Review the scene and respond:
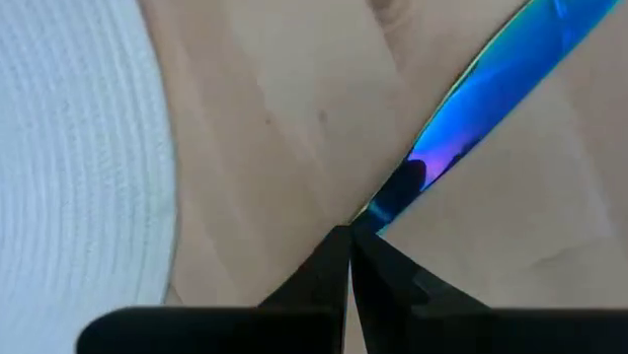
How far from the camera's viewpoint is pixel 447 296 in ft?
0.198

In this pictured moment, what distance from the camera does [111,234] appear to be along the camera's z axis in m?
0.129

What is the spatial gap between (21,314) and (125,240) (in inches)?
2.47

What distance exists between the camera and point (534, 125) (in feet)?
0.349

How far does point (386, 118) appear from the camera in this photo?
0.111m

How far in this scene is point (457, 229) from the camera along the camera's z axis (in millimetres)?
115

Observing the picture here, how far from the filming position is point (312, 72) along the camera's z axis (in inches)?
4.38

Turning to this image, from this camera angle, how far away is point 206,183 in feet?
0.400

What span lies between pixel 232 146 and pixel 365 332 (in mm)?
75

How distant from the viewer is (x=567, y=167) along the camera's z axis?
0.353ft

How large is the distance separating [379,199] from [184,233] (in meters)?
0.075

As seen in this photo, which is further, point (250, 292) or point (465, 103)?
point (250, 292)

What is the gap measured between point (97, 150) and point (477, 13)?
0.462 ft

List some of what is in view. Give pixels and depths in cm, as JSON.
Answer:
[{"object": "iridescent blue knife", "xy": [496, 78], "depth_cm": 10.4}]

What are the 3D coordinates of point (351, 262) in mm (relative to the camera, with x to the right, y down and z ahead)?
(11, 24, 91)

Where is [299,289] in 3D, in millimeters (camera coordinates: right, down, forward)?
(-3, 22, 63)
